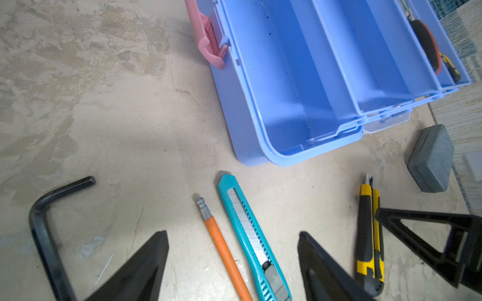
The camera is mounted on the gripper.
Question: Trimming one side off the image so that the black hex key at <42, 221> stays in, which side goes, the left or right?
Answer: right

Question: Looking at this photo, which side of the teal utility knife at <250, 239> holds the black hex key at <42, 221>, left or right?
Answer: left

